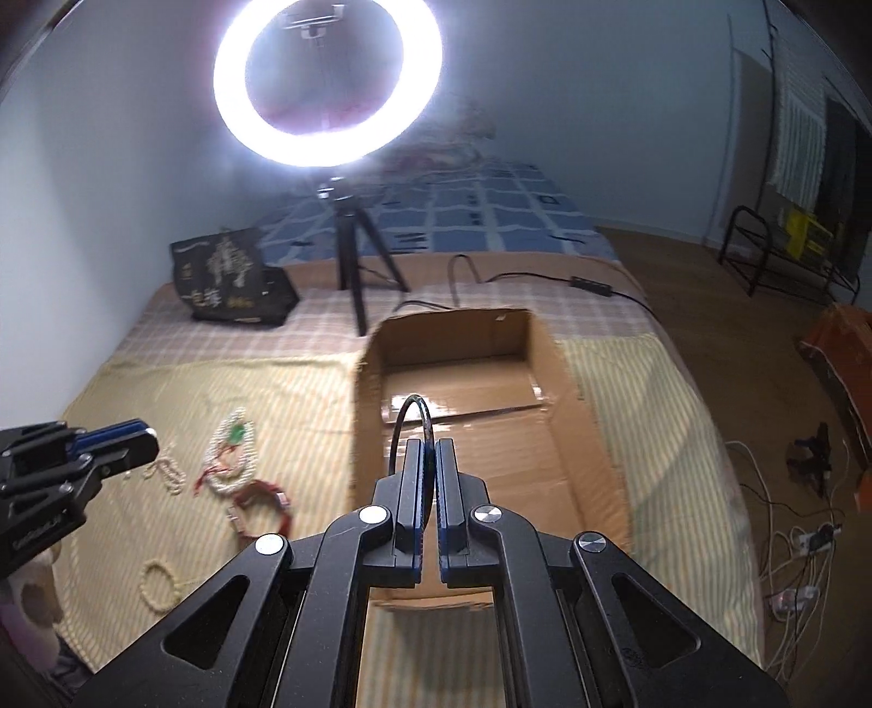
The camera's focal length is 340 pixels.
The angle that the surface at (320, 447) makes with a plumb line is 90°.
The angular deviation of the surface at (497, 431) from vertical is 88°.
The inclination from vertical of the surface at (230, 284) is 19°.
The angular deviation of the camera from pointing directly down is 48°.
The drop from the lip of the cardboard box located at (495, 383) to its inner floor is 55 millimeters.
